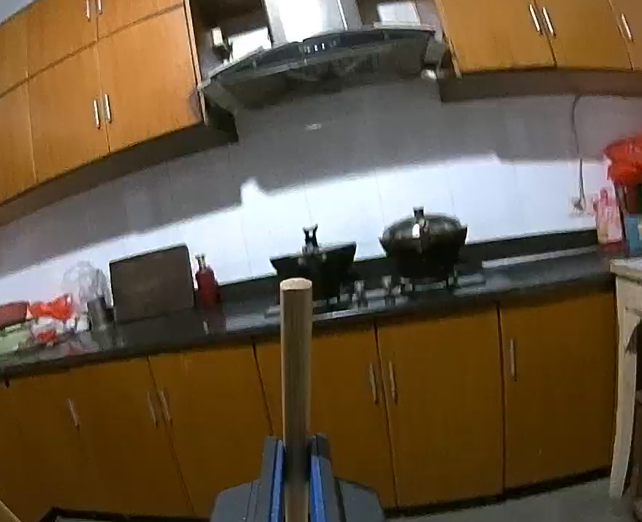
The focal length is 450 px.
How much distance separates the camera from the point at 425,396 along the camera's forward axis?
1313mm

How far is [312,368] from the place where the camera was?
4.420ft

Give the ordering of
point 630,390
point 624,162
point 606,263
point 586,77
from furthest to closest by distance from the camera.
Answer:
point 624,162
point 586,77
point 606,263
point 630,390

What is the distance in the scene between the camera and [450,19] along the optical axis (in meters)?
1.412

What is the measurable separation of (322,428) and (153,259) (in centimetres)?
110.9

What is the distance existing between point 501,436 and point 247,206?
1348 millimetres

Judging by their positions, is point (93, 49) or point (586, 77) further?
point (93, 49)

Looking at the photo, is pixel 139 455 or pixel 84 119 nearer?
pixel 139 455

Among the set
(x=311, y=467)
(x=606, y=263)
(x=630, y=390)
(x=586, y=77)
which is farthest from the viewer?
(x=586, y=77)

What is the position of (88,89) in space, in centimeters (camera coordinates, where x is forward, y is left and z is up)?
(159.0, 93.0, 74.5)

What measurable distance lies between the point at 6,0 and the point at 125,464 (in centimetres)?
236.5

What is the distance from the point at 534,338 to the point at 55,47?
219.5 cm

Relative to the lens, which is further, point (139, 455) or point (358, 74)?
point (358, 74)

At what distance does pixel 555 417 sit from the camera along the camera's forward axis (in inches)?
49.82

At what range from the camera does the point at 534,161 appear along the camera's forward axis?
175.0 centimetres

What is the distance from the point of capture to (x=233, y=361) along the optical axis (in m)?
1.376

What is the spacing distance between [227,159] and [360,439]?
128.4 centimetres

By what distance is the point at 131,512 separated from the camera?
4.904 feet

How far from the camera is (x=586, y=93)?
1.663 m

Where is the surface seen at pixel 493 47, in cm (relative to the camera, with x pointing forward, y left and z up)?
(139.7, -60.8, 78.0)

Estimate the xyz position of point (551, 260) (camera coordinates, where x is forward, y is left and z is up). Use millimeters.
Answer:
(1582, -886, 30)

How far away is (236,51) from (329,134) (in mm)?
586

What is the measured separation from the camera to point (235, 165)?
1.919 meters
